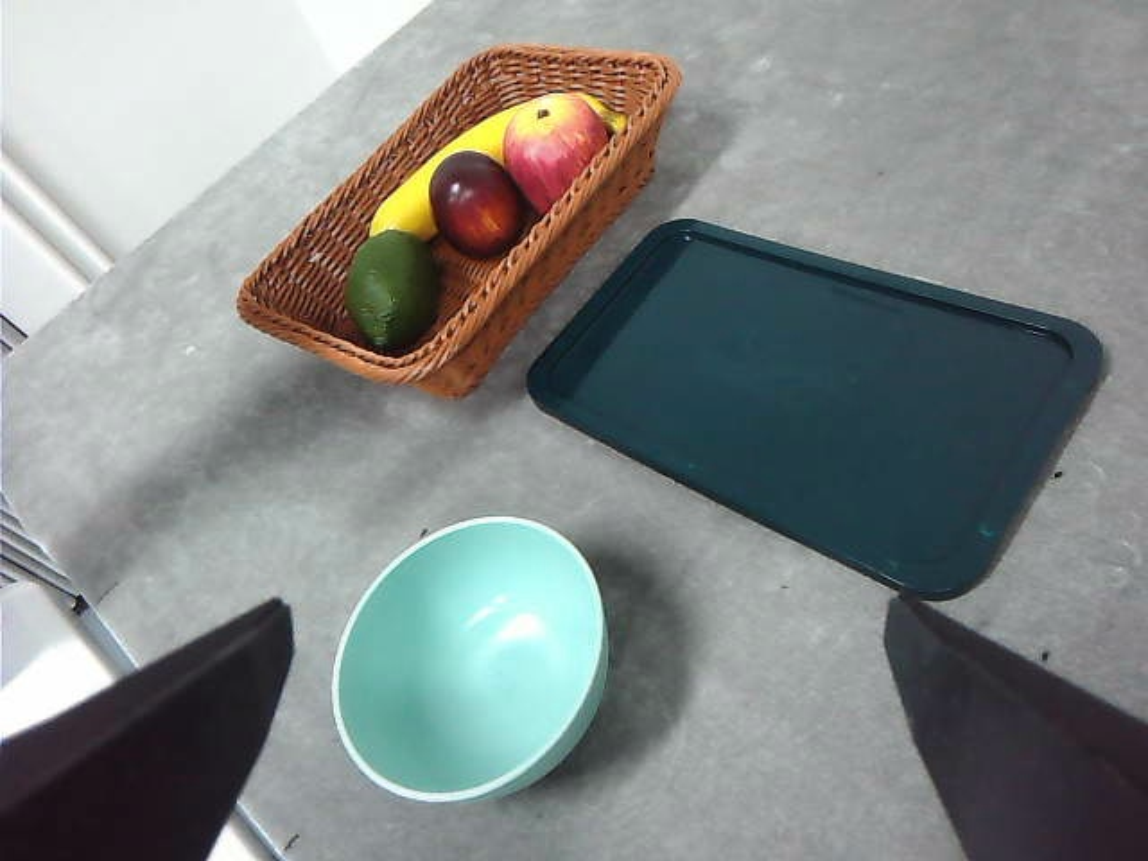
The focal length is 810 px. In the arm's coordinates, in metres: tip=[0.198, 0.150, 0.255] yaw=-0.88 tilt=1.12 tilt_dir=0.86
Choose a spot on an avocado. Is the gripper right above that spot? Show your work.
Avocado: at (391, 282)
Spot straight below the gripper: below the image
Offset right in the image ≈ -0.186 m
Offset up in the image ≈ 0.342 m
Image right, in the arm's axes = (cos(yaw), sin(yaw)) = (cos(-0.88), sin(-0.88)) = (0.637, -0.771)
Image up, in the arm's axes = (-sin(yaw), cos(yaw)) = (0.771, 0.637)
Move = offset right × image right + offset up × image up = -0.186 × (0.637, -0.771) + 0.342 × (0.771, 0.637) = (0.145, 0.361) m
Target = tip + move = (0.198, 0.150) + (0.145, 0.361) = (0.343, 0.511) m
Length of the move = √(0.145² + 0.361²) = 0.389 m
Lined up (within 0.02 m)? 0.389 ≥ 0.02, so no
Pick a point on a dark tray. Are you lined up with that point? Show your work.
Dark tray: at (874, 413)
Spot straight below the gripper: below the image
Offset right in the image ≈ 0.072 m
Offset up in the image ≈ 0.211 m
Image right, in the arm's axes = (cos(yaw), sin(yaw)) = (cos(-0.88), sin(-0.88)) = (0.637, -0.771)
Image up, in the arm's axes = (-sin(yaw), cos(yaw)) = (0.771, 0.637)
Move = offset right × image right + offset up × image up = 0.072 × (0.637, -0.771) + 0.211 × (0.771, 0.637) = (0.209, 0.079) m
Target = tip + move = (0.198, 0.150) + (0.209, 0.079) = (0.407, 0.229) m
Length of the move = √(0.209² + 0.079²) = 0.223 m
Lined up (within 0.02 m)? 0.223 ≥ 0.02, so no
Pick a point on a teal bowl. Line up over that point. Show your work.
Teal bowl: at (469, 682)
Spot straight below the gripper: below the image
Offset right in the image ≈ -0.137 m
Offset up in the image ≈ 0.103 m
Image right, in the arm's axes = (cos(yaw), sin(yaw)) = (cos(-0.88), sin(-0.88)) = (0.637, -0.771)
Image up, in the arm's axes = (-sin(yaw), cos(yaw)) = (0.771, 0.637)
Move = offset right × image right + offset up × image up = -0.137 × (0.637, -0.771) + 0.103 × (0.771, 0.637) = (-0.008, 0.171) m
Target = tip + move = (0.198, 0.150) + (-0.008, 0.171) = (0.190, 0.321) m
Length of the move = √((-0.008)² + 0.171²) = 0.171 m
Lined up before moving (within 0.02 m)? 0.171 ≥ 0.02, so no
